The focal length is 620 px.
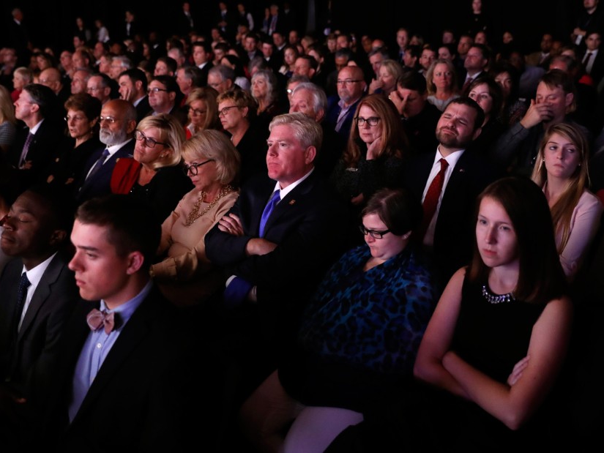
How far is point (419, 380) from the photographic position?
2.20 m

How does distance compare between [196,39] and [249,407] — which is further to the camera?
[196,39]

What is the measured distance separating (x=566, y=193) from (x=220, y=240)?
161 cm

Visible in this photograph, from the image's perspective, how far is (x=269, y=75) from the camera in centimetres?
558

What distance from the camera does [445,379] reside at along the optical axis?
6.94ft

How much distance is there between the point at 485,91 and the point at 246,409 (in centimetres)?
292

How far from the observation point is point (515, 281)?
80.4 inches

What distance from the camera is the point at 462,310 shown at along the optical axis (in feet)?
7.05

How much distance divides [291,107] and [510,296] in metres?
2.97

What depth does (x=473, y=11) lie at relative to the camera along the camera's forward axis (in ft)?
36.1

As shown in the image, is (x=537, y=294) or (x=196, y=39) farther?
(x=196, y=39)

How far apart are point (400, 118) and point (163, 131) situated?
57.4 inches

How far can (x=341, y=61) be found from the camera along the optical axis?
709cm

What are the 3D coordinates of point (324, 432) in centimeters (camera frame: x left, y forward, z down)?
(-8, 216, 71)

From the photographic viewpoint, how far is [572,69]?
19.7 ft

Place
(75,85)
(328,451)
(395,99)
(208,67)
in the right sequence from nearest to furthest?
(328,451) < (395,99) < (75,85) < (208,67)

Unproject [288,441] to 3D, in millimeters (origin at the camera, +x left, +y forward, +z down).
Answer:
(50, 2228, 768)

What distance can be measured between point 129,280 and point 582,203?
6.81 ft

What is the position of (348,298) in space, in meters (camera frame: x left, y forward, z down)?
(-0.18, 2.44, 0.28)

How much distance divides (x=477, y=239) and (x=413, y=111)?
110 inches

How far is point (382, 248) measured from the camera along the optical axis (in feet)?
7.99

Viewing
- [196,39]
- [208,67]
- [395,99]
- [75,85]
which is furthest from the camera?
[196,39]

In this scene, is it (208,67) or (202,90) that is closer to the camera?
(202,90)
